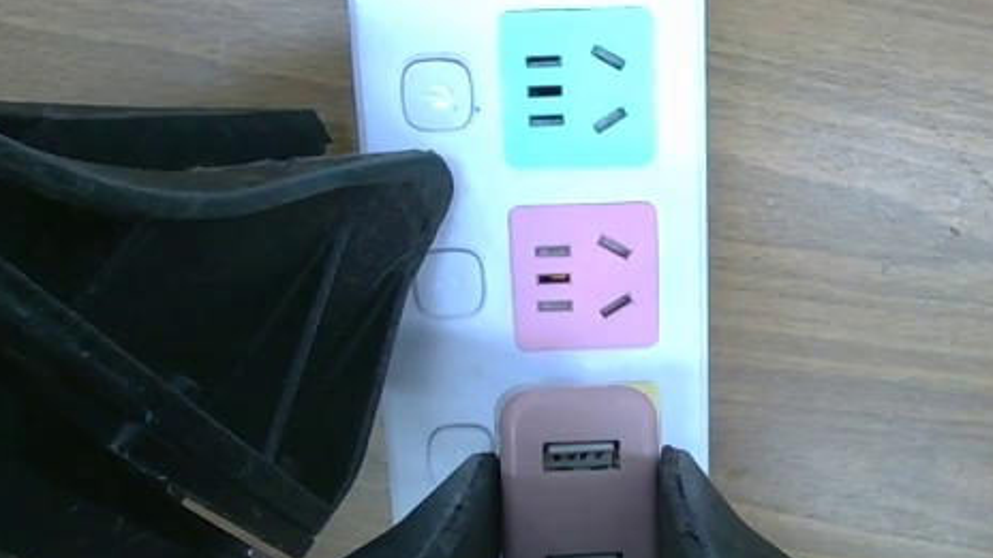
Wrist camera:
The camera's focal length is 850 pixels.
Can you tell how far the teal socket located at (576, 69) is from the camera (m)? 0.19
The teal socket located at (576, 69) width (m)? 0.03
